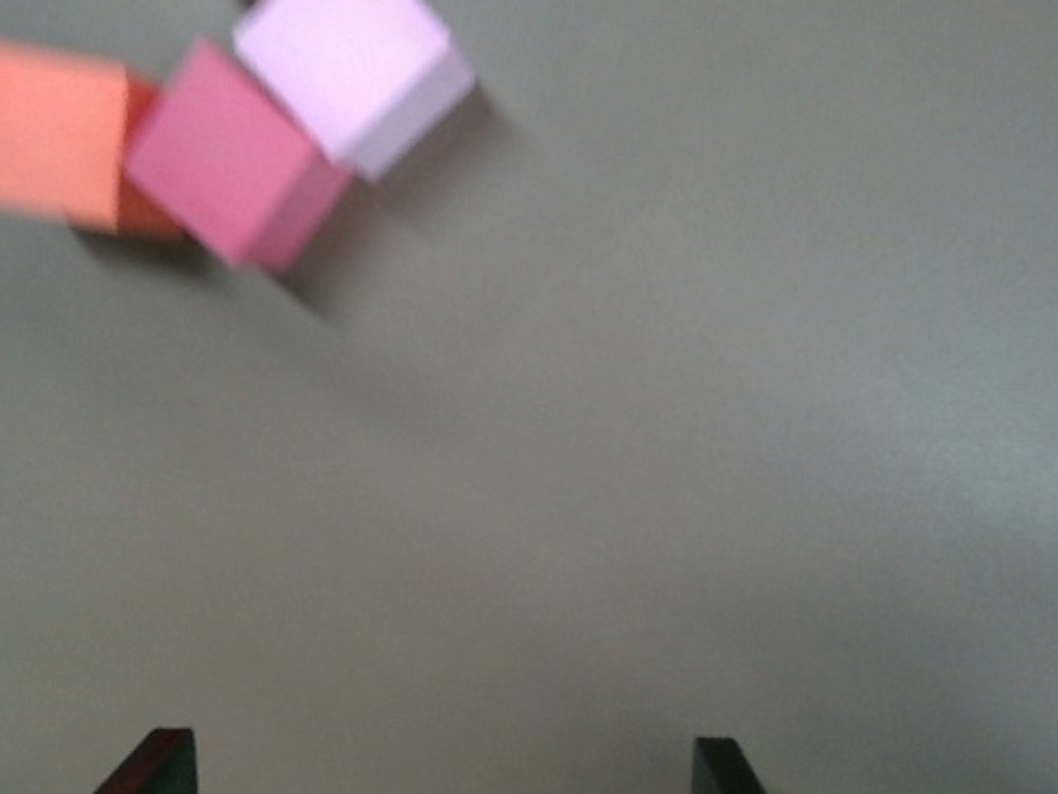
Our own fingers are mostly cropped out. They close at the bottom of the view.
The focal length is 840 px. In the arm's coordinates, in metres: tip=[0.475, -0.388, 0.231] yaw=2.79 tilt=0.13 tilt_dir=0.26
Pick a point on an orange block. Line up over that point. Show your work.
Orange block: pixel (61, 113)
Going straight down, the gripper lands at: (532, 507)
Gap right in the picture ≈ -0.180 m
Gap up in the picture ≈ 0.174 m
Picture right, in the arm's axes = (cos(yaw), sin(yaw)) = (cos(2.79), sin(2.79)) = (-0.939, 0.344)
Picture up, in the arm's axes = (-sin(yaw), cos(yaw)) = (-0.344, -0.939)
Move = gap right × picture right + gap up × picture up = -0.180 × (-0.939, 0.344) + 0.174 × (-0.344, -0.939) = (0.109, -0.225) m
New position = tip + move = (0.475, -0.388) + (0.109, -0.225) = (0.584, -0.613) m
Length of the move = √(0.109² + (-0.225)²) = 0.250 m
Lined up already (within 0.02 m)? 0.250 ≥ 0.02, so no
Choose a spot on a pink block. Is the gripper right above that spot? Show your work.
Pink block: pixel (215, 152)
Going straight down, the gripper lands at: (532, 507)
Gap right in the picture ≈ -0.117 m
Gap up in the picture ≈ 0.155 m
Picture right, in the arm's axes = (cos(yaw), sin(yaw)) = (cos(2.79), sin(2.79)) = (-0.939, 0.344)
Picture up, in the arm's axes = (-sin(yaw), cos(yaw)) = (-0.344, -0.939)
Move = gap right × picture right + gap up × picture up = -0.117 × (-0.939, 0.344) + 0.155 × (-0.344, -0.939) = (0.057, -0.186) m
New position = tip + move = (0.475, -0.388) + (0.057, -0.186) = (0.532, -0.574) m
Length of the move = √(0.057² + (-0.186)²) = 0.195 m
Lined up (within 0.02 m)? 0.195 ≥ 0.02, so no
